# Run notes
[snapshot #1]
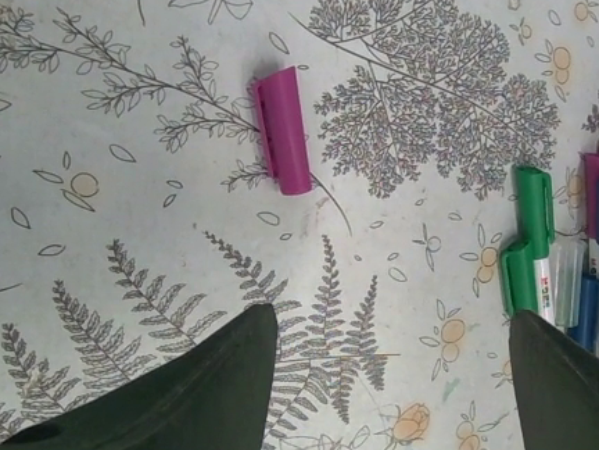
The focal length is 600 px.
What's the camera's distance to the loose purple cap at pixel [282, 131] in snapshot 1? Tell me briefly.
About 0.201m from the camera.
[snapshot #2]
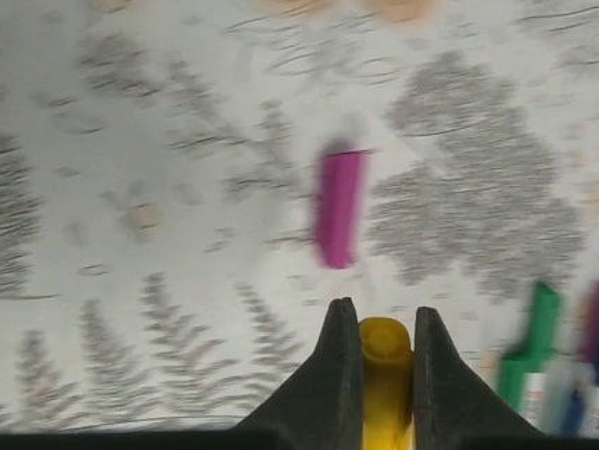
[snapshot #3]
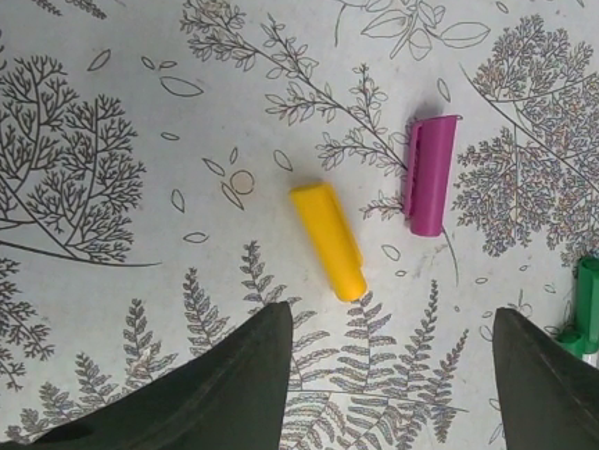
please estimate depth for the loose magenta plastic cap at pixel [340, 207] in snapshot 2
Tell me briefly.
Around 0.205m.
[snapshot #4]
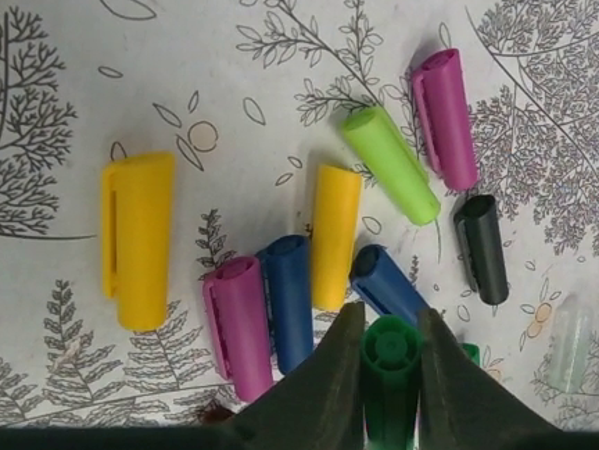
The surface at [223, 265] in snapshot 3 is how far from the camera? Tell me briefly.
Depth: 0.189m.
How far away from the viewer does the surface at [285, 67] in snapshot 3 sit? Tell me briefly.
Depth: 0.183m.
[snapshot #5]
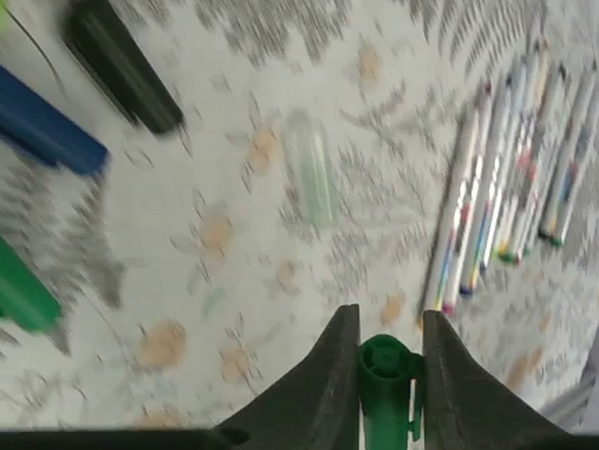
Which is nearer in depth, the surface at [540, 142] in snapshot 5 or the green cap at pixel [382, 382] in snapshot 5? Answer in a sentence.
The green cap at pixel [382, 382] in snapshot 5 is nearer the lens.
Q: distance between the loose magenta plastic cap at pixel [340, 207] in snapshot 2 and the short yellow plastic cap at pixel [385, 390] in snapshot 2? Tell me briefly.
approx 0.098m
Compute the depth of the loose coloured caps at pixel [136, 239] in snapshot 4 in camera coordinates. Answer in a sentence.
It's about 0.140m away.
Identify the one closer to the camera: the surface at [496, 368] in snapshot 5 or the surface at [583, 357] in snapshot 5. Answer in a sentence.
The surface at [496, 368] in snapshot 5 is closer to the camera.
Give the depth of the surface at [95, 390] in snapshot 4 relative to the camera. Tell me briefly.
0.157m from the camera.
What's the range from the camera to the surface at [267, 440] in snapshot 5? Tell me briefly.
Looks like 0.071m.
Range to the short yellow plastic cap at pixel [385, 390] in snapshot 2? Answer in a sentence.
Its depth is about 0.114m.
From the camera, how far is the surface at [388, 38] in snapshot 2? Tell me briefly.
0.208m from the camera.
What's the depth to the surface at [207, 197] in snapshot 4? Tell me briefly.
0.154m from the camera.
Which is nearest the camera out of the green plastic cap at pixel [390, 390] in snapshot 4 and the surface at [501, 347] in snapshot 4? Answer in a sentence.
The green plastic cap at pixel [390, 390] in snapshot 4 is in front.
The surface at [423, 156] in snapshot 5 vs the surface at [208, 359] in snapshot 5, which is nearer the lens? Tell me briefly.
The surface at [208, 359] in snapshot 5, it seems.
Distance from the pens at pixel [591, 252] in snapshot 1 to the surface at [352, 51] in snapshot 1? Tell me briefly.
approx 0.158m
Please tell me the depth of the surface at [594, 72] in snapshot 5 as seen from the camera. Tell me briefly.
Maybe 0.405m.
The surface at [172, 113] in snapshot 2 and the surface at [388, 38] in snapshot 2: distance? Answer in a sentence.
My estimate is 0.078m.
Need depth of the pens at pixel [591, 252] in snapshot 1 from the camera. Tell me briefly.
About 0.277m from the camera.
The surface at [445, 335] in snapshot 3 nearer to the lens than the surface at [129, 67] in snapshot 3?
No
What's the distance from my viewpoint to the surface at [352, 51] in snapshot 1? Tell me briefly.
0.217m or so.
